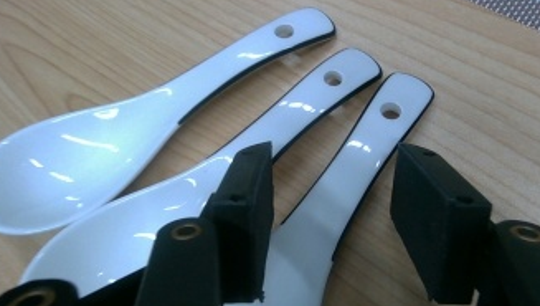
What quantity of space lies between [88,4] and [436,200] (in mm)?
176

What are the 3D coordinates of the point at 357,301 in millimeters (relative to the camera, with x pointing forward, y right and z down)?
(104, 26, 44)

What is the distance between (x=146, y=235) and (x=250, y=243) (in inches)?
1.91

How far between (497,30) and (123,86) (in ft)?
0.48

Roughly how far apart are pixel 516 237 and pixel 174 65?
13.2 cm

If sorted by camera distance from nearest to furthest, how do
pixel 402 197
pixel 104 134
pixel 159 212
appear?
pixel 402 197, pixel 159 212, pixel 104 134

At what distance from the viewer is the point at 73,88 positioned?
0.16 metres

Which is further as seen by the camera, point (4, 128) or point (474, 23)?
point (4, 128)

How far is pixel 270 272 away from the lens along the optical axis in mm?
97

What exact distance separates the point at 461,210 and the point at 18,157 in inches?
5.23

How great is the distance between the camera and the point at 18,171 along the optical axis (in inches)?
4.85

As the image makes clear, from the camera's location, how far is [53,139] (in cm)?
12.9

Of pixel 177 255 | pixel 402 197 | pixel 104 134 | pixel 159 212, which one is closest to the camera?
pixel 177 255

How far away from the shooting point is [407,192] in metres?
0.09

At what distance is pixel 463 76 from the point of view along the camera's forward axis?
0.399 feet

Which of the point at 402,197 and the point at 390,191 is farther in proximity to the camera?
the point at 390,191

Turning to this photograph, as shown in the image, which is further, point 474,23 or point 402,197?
point 474,23

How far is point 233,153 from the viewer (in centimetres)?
11.3

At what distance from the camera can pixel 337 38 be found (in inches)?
5.45

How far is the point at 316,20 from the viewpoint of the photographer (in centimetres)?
13.9

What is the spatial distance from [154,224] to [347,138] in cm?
6.5

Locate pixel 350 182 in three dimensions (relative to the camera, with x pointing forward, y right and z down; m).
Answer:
(0.110, 0.025, 0.009)

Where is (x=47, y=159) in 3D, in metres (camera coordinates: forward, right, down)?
(0.127, -0.075, 0.002)
